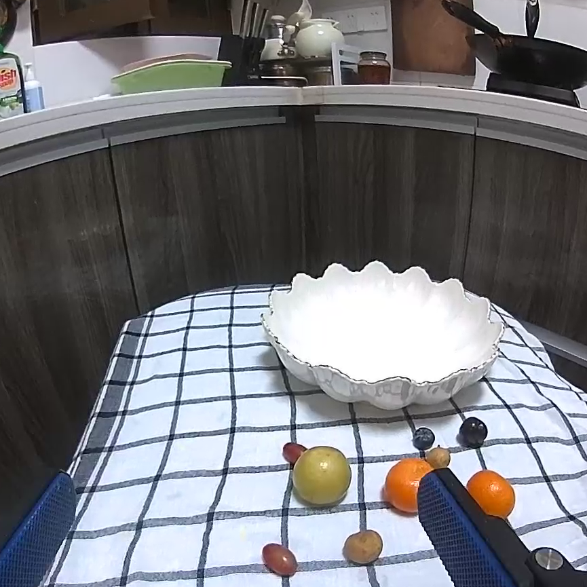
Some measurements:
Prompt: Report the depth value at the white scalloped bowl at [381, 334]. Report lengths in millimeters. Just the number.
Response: 532

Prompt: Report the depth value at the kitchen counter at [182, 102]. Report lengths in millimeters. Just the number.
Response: 578

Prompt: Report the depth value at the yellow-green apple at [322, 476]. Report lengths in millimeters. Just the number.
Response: 310

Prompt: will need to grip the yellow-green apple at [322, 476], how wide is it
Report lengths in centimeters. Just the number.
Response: 4.7

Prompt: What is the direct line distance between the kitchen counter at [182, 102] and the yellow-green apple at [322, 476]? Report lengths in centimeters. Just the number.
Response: 58.8

